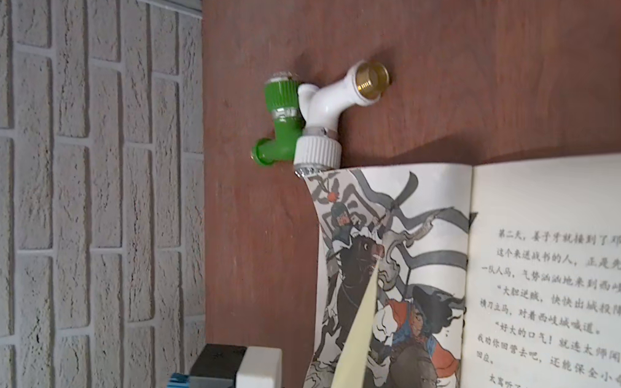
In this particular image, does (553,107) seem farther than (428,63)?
No

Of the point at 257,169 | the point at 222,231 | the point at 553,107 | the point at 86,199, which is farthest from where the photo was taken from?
the point at 86,199

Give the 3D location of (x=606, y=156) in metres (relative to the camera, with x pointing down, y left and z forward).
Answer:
(-0.014, -0.126, 0.172)

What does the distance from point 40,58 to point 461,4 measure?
0.648 m

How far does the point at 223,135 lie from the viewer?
607 mm

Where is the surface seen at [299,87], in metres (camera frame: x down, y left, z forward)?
(-0.083, 0.008, 0.374)

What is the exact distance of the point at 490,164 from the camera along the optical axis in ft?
0.726

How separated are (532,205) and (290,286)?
27.0 centimetres

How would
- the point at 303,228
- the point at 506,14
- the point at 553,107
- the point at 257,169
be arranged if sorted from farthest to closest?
1. the point at 257,169
2. the point at 303,228
3. the point at 506,14
4. the point at 553,107

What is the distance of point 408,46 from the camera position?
287 millimetres

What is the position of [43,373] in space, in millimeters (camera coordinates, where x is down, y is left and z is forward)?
(252, 394, 610)

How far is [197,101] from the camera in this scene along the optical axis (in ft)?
2.559

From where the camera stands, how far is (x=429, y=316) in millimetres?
228

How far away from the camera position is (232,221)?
565 mm

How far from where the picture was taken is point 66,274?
2.111 feet

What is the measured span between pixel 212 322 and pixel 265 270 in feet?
0.697

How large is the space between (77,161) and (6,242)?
0.480 ft

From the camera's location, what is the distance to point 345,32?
0.353 m

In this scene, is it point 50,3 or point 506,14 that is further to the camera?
point 50,3

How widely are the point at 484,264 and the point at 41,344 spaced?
0.656m

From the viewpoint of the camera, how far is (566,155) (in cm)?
18.8

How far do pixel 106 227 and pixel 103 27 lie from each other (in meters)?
0.297

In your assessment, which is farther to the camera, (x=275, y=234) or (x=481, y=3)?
(x=275, y=234)
